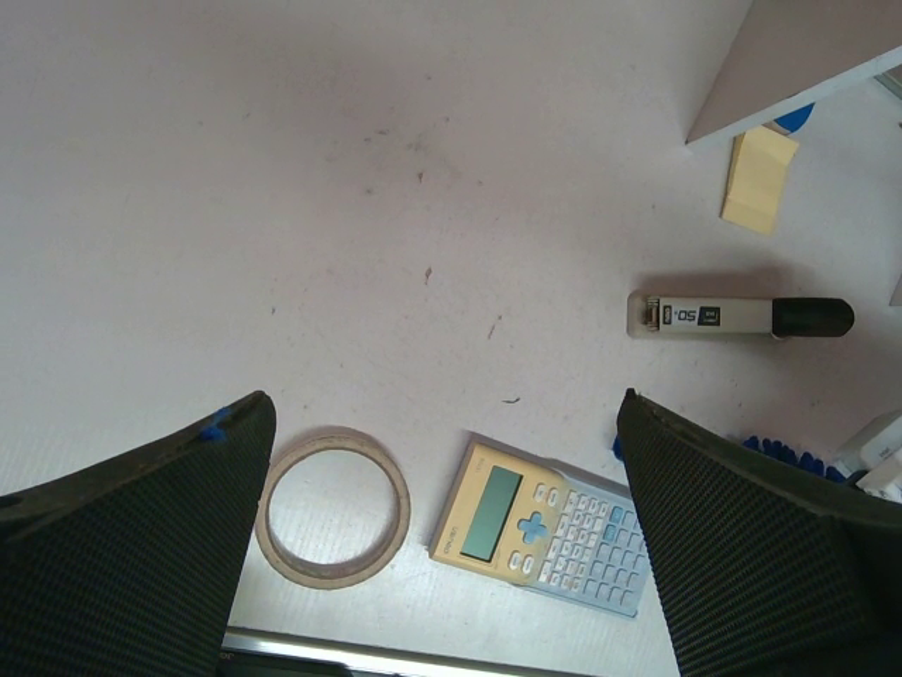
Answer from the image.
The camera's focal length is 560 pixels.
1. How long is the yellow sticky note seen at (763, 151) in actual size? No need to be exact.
That's around 0.07 m.
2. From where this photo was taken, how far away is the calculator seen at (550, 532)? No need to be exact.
0.37 m.
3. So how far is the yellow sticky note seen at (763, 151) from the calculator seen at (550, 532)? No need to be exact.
Close to 0.33 m.
